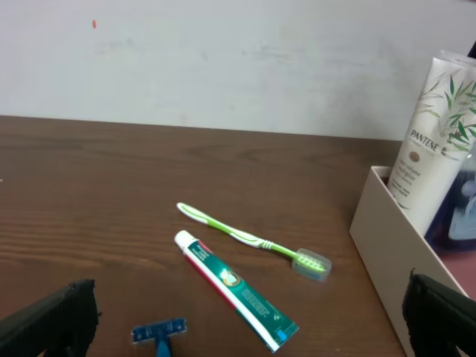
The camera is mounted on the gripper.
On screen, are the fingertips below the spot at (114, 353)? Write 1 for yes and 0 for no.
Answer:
0
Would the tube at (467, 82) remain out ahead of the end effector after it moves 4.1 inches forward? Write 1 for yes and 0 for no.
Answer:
1
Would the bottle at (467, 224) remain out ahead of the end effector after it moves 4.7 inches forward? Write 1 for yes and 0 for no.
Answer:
1
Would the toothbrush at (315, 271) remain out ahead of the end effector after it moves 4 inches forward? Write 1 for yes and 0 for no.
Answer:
1
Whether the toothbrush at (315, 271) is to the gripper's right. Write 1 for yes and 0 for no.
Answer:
1
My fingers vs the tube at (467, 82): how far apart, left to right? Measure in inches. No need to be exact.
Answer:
right: 7 inches
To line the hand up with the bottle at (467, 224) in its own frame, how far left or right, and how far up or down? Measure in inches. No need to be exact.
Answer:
right: 9 inches; down: 4 inches
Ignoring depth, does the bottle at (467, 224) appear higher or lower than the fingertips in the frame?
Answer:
higher
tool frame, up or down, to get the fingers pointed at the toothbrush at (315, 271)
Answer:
down
